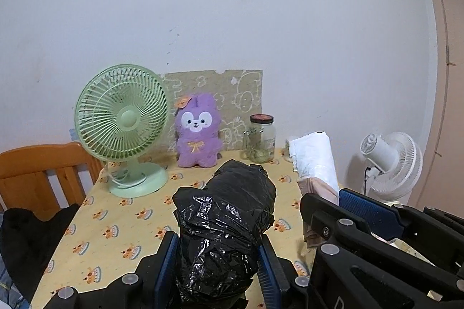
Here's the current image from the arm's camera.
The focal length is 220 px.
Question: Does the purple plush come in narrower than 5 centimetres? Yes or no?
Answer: No.

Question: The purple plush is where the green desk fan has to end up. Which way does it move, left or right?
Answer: Right.

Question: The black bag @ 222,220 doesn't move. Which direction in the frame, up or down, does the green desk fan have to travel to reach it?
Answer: Down.

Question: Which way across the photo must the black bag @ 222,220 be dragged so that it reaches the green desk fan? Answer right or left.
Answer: Left.

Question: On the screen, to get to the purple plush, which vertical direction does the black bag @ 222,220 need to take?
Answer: Up.

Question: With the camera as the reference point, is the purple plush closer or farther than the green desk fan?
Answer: Farther.

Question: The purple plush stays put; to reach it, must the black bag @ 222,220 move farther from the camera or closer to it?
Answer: Farther.

